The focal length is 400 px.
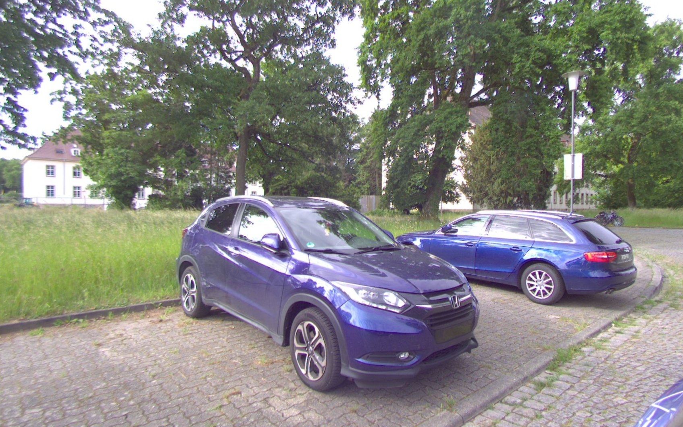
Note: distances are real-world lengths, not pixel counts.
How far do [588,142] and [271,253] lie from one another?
5906 cm

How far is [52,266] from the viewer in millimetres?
5849

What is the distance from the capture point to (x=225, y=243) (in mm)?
4604

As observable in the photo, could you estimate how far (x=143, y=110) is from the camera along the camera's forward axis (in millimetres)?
21425

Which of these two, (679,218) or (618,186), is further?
(618,186)

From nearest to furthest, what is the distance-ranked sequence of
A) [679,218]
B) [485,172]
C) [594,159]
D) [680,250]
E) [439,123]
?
[680,250]
[439,123]
[679,218]
[485,172]
[594,159]

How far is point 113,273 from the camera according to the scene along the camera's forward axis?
6.27 metres

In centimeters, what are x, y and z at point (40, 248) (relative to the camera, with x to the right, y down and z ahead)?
(-485, 53, 648)

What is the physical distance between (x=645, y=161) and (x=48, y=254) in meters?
61.0

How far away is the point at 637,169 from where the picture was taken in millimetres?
45296

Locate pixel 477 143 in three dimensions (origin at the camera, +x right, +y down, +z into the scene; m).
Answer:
(14.62, -7.24, 42.93)

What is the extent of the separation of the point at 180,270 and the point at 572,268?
5814 mm

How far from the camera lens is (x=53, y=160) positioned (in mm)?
77330

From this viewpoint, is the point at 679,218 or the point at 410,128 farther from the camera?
the point at 679,218

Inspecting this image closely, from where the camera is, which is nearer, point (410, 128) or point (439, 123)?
point (439, 123)

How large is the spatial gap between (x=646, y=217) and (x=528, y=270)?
31111 millimetres

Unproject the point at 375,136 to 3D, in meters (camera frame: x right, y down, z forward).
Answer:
(2.80, -6.05, 32.74)

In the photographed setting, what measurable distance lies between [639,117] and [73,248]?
53.5 metres

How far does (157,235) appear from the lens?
23.5 ft

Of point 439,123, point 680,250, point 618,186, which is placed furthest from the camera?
point 618,186

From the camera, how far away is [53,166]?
77.5 m

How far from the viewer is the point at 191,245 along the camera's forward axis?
5210 millimetres

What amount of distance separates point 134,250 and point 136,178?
124 ft
